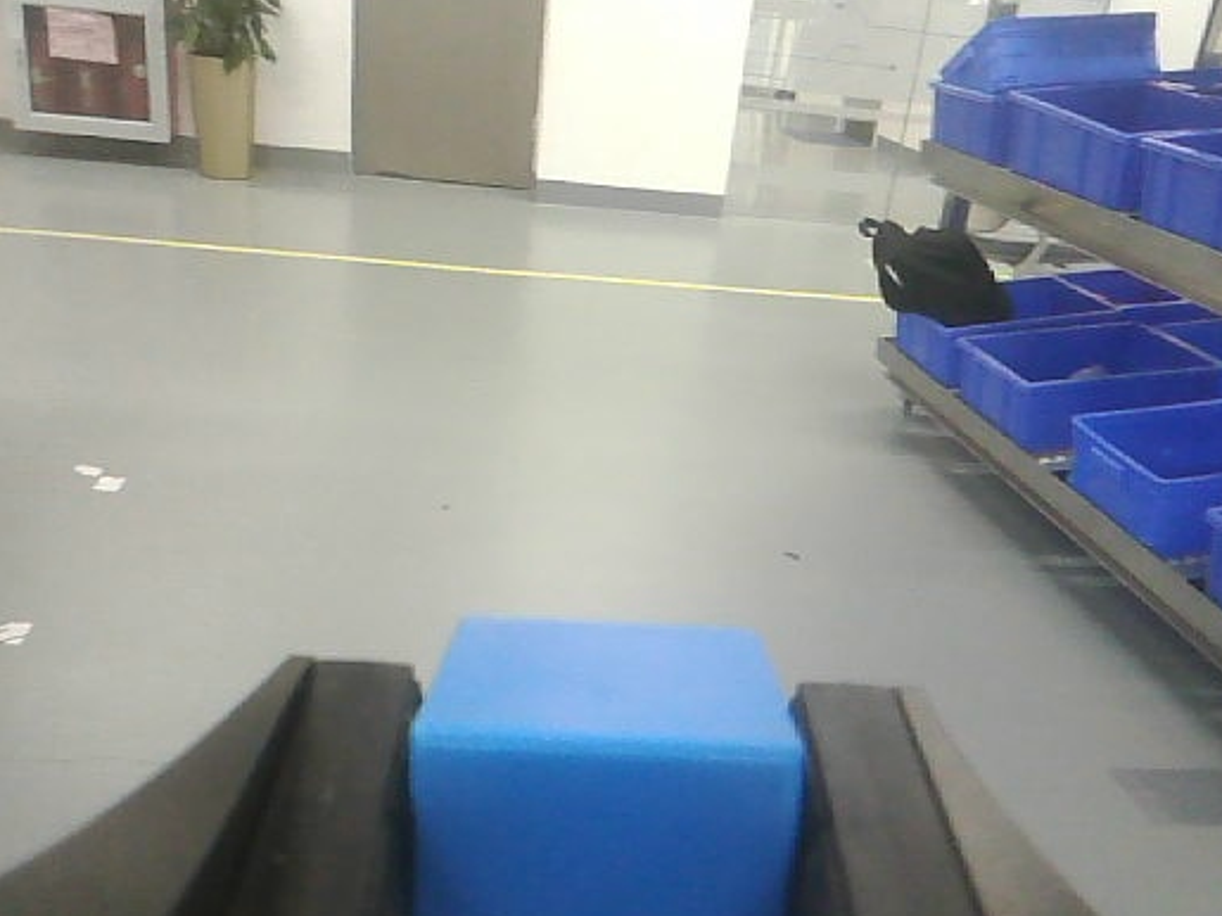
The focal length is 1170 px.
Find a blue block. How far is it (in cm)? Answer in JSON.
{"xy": [611, 770], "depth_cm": 9.9}
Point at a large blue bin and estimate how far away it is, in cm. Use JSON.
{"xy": [1021, 385], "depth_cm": 243.7}
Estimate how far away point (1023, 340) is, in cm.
270.4
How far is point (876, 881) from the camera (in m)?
0.089
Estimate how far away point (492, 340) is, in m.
3.469
